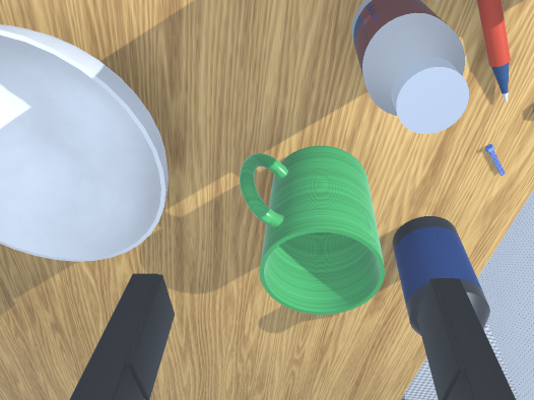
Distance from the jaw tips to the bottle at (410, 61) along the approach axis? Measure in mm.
approximately 99 mm
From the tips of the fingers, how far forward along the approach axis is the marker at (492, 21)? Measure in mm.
approximately 192 mm
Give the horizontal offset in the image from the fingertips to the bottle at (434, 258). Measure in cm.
right: 10.9 cm
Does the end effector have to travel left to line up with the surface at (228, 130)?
yes
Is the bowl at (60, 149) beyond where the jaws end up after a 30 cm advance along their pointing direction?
no
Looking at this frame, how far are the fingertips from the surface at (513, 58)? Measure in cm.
approximately 25.2 cm
